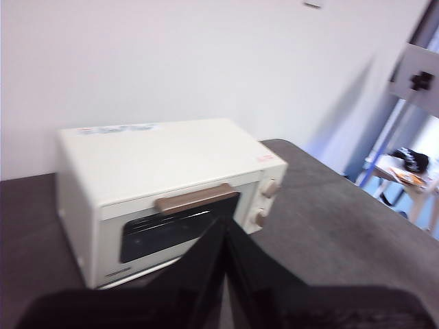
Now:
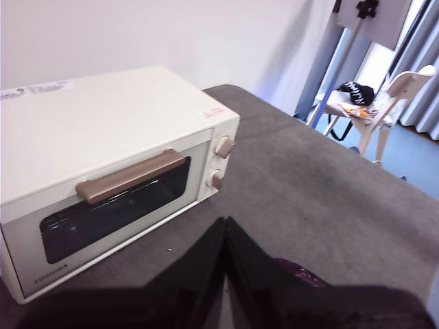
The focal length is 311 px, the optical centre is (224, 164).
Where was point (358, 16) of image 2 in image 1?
[411, 87]
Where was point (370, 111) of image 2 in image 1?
[424, 179]
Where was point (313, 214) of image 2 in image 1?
[348, 265]
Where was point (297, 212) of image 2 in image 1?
[333, 261]
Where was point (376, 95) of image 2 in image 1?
[432, 164]
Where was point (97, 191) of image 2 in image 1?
[169, 206]
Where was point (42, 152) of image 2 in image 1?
[134, 173]
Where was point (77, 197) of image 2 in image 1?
[154, 210]
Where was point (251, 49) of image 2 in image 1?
[304, 109]
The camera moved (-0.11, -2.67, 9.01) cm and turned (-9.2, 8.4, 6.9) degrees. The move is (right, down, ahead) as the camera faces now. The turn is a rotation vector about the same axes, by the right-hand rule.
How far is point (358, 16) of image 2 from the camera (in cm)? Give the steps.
Same point in image 1: (411, 87)
Lens distortion: small
With the camera's turn undone = (411, 87) rotated by (9.2, -8.4, -6.9) degrees = (349, 20)
Parallax in x = 349 - 358 = -9 px, too small to triangulate
Depth by eye ≈ 116.7 cm
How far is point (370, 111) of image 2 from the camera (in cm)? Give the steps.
Same point in image 1: (424, 179)
Lens distortion: small
With the camera's turn undone = (424, 179) rotated by (9.2, -8.4, -6.9) degrees = (364, 110)
Parallax in x = 364 - 370 = -6 px, too small to triangulate
Depth by eye ≈ 192.8 cm
